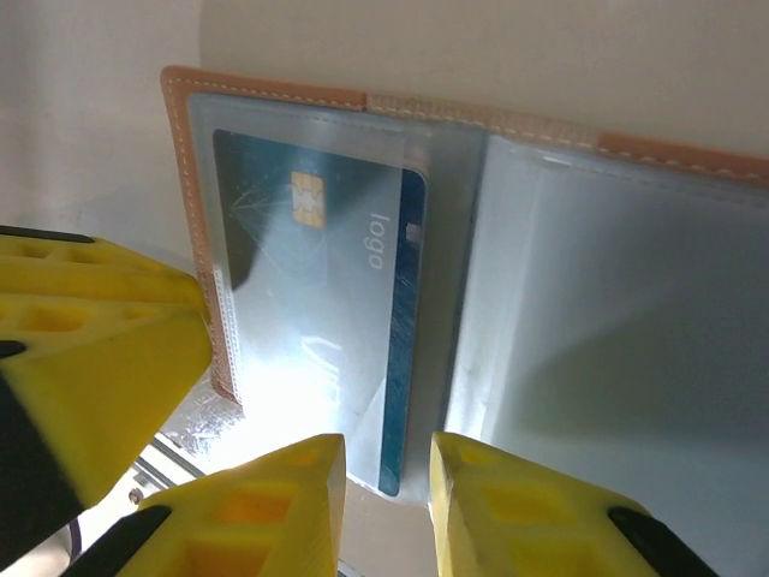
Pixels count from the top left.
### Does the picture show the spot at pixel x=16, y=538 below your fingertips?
yes

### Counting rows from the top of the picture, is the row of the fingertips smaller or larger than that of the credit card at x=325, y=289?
larger

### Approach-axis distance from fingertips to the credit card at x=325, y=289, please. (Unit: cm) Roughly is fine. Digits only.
2

